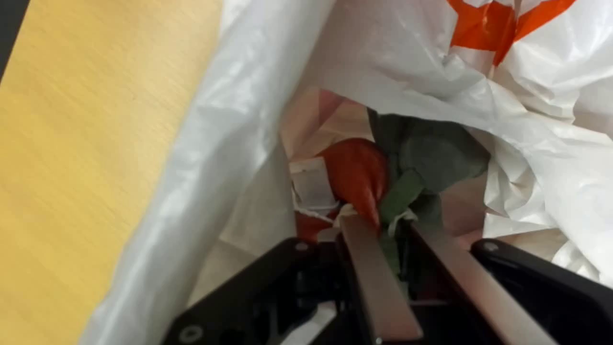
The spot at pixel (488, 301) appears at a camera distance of 8.4 centimeters.
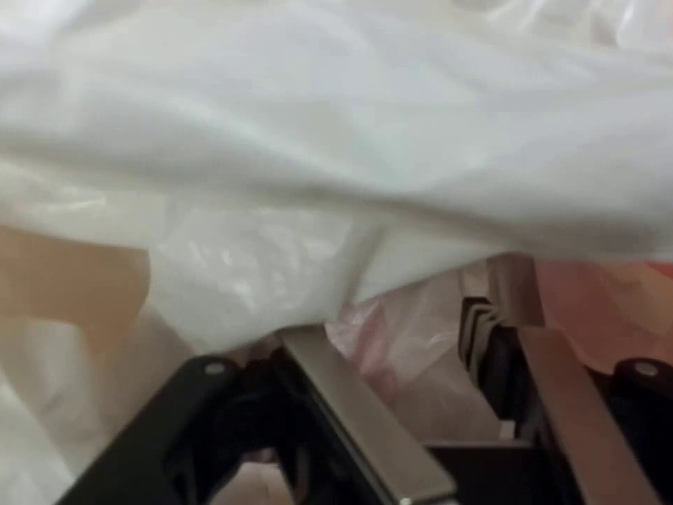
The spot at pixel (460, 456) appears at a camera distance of 9.0 centimeters.
